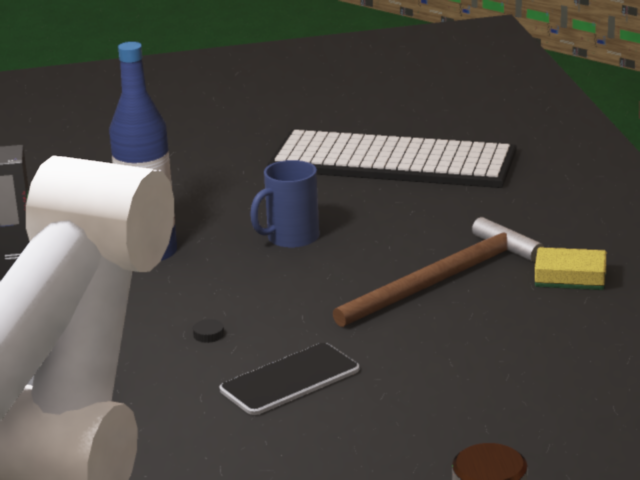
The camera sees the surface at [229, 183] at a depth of 2.54 meters.
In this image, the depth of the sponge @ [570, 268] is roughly 2.19 meters.
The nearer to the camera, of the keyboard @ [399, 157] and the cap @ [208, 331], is the cap.
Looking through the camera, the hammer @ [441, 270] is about 2.22 meters away.
